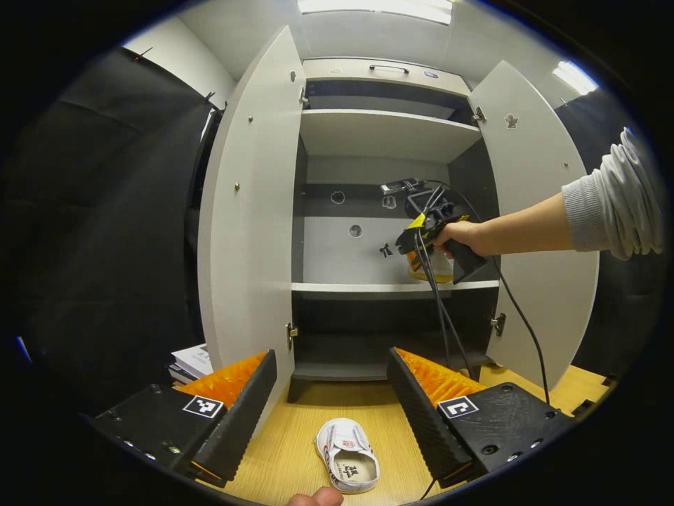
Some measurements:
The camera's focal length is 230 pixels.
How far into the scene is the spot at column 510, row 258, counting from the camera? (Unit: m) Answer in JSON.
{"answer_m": 0.373}
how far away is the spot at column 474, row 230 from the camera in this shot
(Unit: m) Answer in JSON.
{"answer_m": 0.295}
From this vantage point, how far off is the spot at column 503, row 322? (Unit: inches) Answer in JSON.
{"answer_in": 14.2}
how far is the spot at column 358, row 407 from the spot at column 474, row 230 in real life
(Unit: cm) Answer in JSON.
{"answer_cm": 50.1}
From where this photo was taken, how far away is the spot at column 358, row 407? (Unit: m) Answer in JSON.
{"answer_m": 0.416}
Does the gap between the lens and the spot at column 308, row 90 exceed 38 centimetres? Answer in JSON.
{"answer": true}
